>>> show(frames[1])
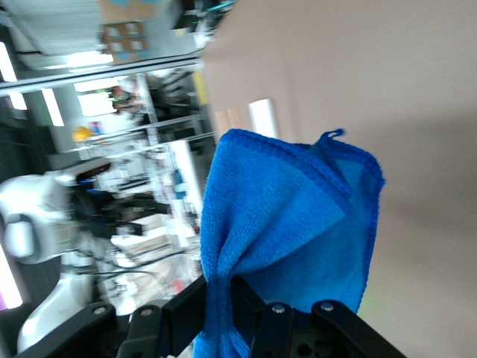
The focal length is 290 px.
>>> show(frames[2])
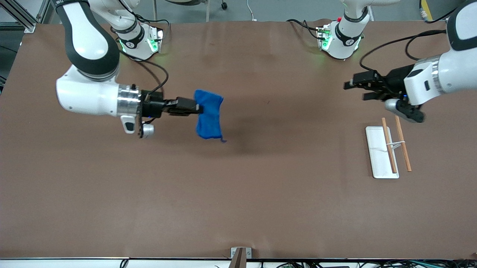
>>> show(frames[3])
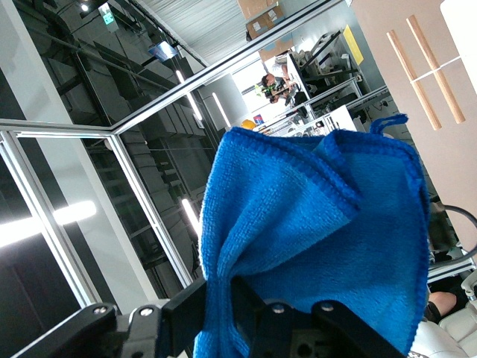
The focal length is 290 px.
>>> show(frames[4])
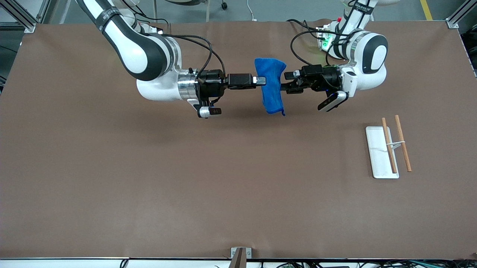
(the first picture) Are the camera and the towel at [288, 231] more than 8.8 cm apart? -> Yes
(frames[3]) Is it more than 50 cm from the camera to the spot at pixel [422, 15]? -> Yes
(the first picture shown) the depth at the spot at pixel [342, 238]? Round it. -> 15 cm
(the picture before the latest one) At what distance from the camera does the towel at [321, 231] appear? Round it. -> 12 cm
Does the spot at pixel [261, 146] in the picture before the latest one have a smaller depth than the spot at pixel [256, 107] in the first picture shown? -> Yes
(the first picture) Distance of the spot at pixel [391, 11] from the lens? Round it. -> 44 cm
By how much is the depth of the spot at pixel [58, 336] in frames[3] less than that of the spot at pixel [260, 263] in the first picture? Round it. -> 5 cm
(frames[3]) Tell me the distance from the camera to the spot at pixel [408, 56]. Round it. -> 83 cm
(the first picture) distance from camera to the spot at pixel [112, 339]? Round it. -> 10 cm
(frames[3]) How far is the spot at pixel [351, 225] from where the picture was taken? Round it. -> 14 cm
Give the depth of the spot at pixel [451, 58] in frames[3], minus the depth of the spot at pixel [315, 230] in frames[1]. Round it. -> 55 cm
